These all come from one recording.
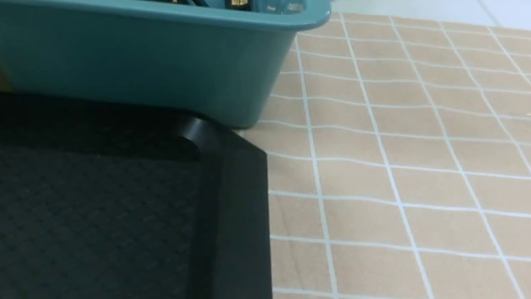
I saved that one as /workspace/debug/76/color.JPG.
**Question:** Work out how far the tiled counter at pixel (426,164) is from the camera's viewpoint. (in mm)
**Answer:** 446 mm

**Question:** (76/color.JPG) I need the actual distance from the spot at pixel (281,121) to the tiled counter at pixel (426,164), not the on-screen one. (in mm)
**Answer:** 109 mm

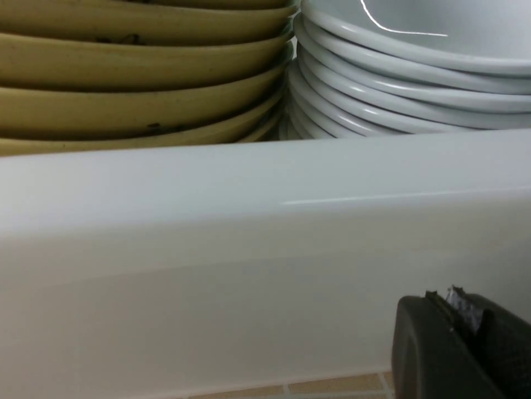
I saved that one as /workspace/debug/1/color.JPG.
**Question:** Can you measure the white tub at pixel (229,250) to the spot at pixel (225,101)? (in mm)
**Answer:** 103 mm

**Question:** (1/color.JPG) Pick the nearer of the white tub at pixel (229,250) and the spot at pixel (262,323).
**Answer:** the white tub at pixel (229,250)

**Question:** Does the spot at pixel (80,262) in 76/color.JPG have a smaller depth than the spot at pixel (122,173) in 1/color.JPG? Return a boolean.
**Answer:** false

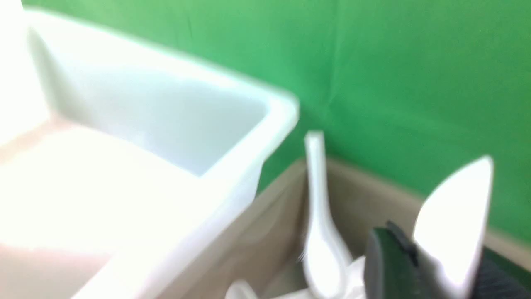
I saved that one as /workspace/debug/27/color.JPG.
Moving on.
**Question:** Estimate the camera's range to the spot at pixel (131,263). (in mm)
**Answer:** 233 mm

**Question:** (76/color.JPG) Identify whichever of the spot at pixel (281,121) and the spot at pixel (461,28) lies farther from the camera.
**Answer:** the spot at pixel (461,28)

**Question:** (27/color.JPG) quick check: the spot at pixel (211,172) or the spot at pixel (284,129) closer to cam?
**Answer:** the spot at pixel (211,172)

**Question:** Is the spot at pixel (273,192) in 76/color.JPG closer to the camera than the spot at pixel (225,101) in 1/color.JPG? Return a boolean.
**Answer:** false

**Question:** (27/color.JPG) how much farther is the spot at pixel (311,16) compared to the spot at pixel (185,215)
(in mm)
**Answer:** 65 mm

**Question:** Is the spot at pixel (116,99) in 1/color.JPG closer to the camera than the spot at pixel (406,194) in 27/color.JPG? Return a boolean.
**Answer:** true

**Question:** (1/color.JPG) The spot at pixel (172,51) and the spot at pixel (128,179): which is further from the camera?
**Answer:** the spot at pixel (172,51)

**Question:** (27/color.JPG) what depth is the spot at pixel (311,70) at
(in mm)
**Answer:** 357 mm

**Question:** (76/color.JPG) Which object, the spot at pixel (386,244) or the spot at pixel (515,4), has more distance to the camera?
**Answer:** the spot at pixel (515,4)

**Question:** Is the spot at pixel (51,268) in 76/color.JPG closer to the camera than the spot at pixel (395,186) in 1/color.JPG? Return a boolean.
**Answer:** false

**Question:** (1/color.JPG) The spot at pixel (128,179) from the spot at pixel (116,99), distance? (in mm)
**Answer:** 73 mm

